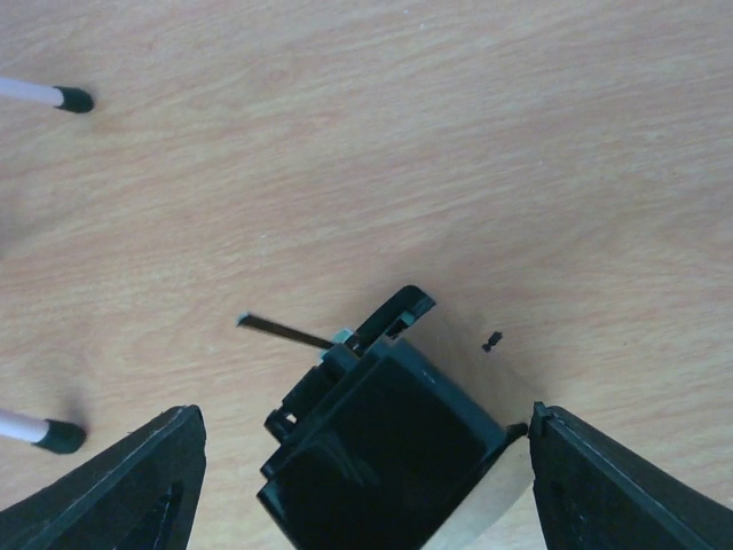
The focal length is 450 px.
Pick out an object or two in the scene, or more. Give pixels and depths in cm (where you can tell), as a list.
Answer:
- thin pendulum rod (286, 332): 28.8 cm
- small black metronome (384, 447)

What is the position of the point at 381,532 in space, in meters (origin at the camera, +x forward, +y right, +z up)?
(0.074, 0.003, -0.043)

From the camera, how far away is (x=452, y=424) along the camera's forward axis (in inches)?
3.03

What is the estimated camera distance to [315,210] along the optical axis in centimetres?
30.4

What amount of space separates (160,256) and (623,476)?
0.32m

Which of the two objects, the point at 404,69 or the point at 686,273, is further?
the point at 404,69

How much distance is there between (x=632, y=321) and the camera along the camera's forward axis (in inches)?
9.78

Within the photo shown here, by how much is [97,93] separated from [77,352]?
8.42 inches

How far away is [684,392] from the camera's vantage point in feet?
0.77

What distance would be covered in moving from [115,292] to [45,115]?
0.18 m

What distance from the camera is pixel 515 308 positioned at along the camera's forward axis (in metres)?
0.26

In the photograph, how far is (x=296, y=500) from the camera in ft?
0.26

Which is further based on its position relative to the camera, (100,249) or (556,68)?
(100,249)

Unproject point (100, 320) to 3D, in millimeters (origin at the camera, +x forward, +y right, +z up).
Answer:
(319, -188, -35)

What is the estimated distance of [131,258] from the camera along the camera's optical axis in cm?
32.6

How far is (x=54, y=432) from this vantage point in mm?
279

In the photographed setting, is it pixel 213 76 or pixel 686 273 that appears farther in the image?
pixel 213 76

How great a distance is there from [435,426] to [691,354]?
9.07 inches
